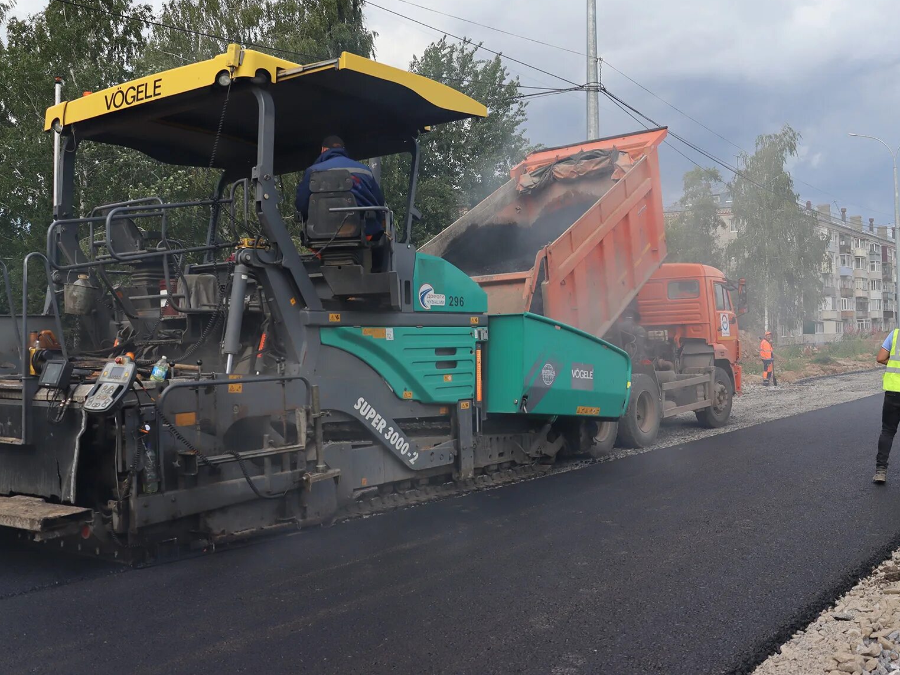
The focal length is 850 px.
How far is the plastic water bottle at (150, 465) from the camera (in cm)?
429.3
